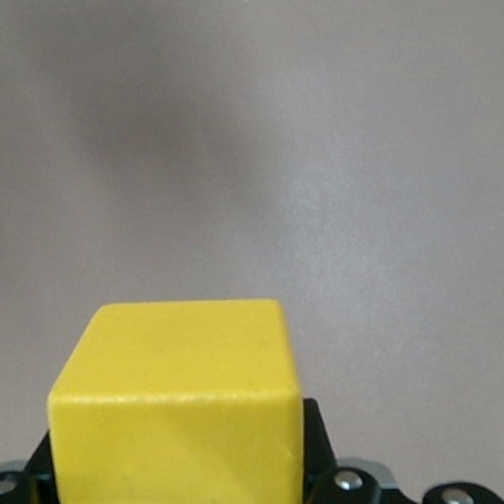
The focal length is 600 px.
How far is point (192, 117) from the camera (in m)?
0.404
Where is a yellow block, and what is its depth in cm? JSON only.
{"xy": [176, 396], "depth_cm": 11.6}
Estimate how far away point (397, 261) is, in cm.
40.7
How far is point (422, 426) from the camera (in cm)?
41.7
